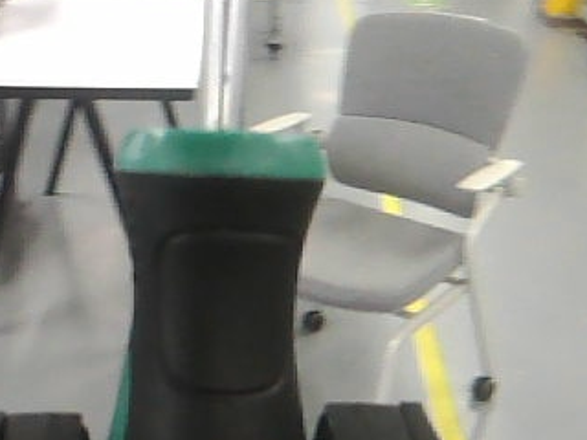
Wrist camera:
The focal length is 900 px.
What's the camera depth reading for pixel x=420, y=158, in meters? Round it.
2.0 m.
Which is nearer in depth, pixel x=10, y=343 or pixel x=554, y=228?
Pixel x=10, y=343.
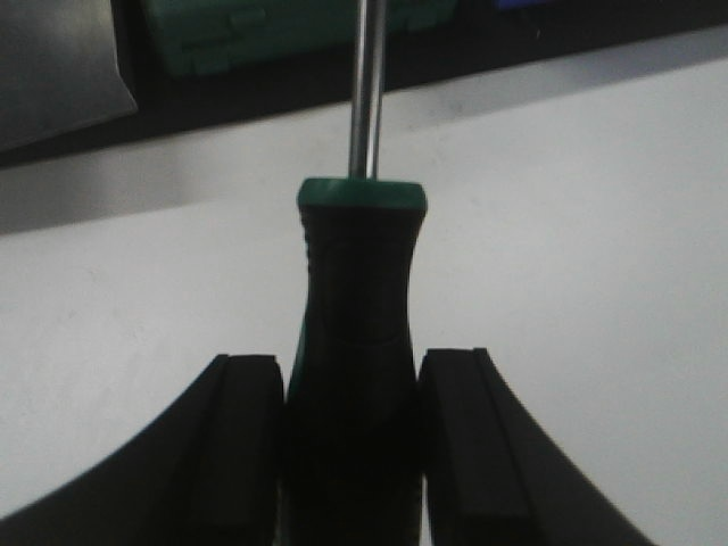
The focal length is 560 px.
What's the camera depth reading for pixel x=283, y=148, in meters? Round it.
0.6 m.
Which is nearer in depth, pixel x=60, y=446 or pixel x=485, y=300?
Pixel x=60, y=446.
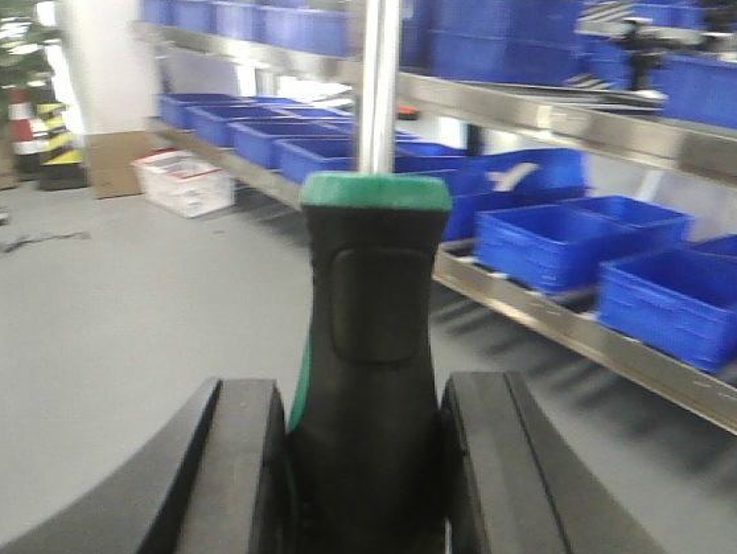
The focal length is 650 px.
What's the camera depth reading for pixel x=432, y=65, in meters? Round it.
2.4 m.
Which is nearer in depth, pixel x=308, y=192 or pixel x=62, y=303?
Pixel x=308, y=192.
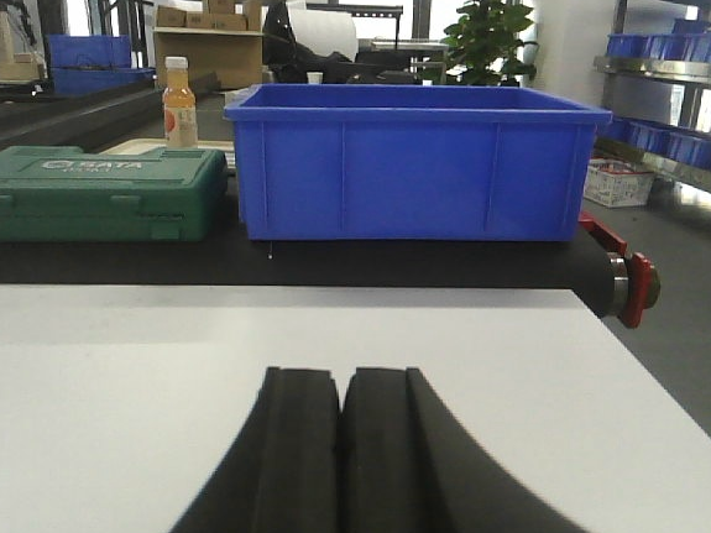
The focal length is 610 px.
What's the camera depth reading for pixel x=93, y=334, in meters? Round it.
0.6 m.
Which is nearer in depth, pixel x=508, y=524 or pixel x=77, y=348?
Pixel x=508, y=524.
